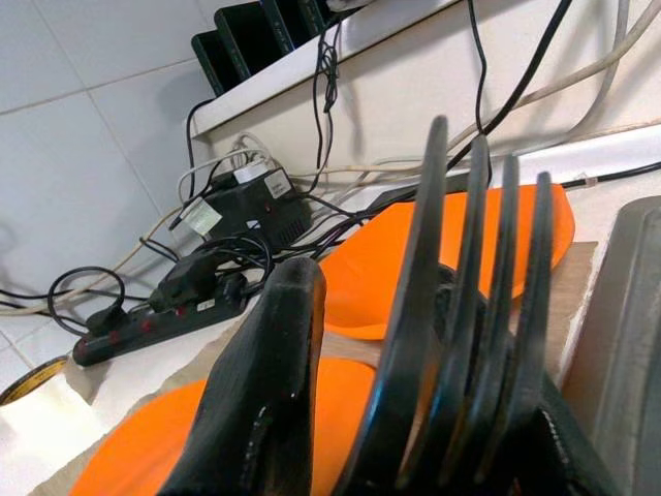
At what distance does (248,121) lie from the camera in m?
0.681

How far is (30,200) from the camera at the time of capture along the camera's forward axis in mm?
598

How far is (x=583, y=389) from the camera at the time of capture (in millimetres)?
208

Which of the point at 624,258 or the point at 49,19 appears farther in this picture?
the point at 49,19

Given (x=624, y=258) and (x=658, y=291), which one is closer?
(x=658, y=291)

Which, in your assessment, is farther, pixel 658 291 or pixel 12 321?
pixel 12 321

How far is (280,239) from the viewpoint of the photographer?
1.990 feet

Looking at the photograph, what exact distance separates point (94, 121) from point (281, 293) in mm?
725

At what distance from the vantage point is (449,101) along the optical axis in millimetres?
446

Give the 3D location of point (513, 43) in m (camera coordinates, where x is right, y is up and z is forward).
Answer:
(0.167, 0.185, 0.378)

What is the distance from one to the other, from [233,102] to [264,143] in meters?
0.078

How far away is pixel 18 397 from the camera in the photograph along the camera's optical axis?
1.372ft

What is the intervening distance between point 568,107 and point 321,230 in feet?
1.107

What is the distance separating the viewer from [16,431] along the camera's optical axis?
402 millimetres

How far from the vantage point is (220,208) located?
0.617m

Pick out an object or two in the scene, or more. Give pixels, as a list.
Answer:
- fork [471, 299]

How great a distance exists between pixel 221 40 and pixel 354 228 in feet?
1.434

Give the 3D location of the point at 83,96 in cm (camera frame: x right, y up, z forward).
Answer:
(-39.7, 23.6, 65.1)
